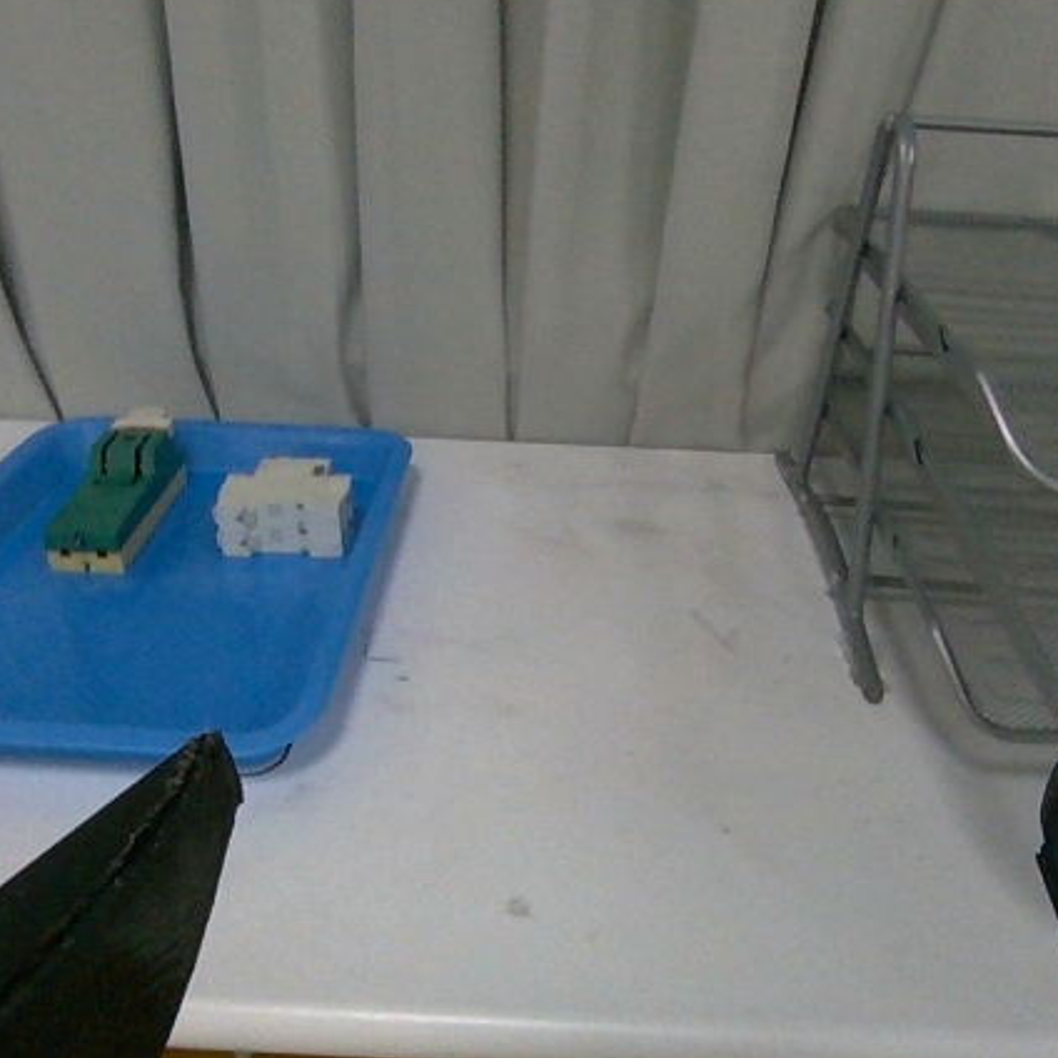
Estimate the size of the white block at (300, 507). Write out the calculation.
Real span ~ 8.1 cm
Edge pixels: (215, 507), (353, 507)
Span in pixels = 353 - 215 = 138 px
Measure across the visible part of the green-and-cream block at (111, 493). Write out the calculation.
Real span ~ 5.5 cm
Edge pixels: (85, 479), (159, 521)
Span in pixels = sqrt((159 - 85)**2 + (521 - 479)**2) = 85 px
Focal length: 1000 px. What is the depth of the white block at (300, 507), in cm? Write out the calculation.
Depth = focal length * real span / span in pixels = 1000 * 8.1 / 138 = 58.7 cm
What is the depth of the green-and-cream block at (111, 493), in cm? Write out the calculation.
Depth = focal length * real span / span in pixels = 1000 * 5.5 / 85 = 64.7 cm
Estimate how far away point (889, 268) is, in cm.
51.0
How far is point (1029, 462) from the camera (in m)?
0.392
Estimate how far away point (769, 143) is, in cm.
60.9
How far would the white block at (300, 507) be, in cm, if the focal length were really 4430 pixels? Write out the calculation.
Depth = focal length * real span / span in pixels = 4430 * 8.1 / 138 = 260.0 cm
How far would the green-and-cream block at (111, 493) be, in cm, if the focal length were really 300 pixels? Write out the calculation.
Depth = focal length * real span / span in pixels = 300 * 5.5 / 85 = 19.4 cm
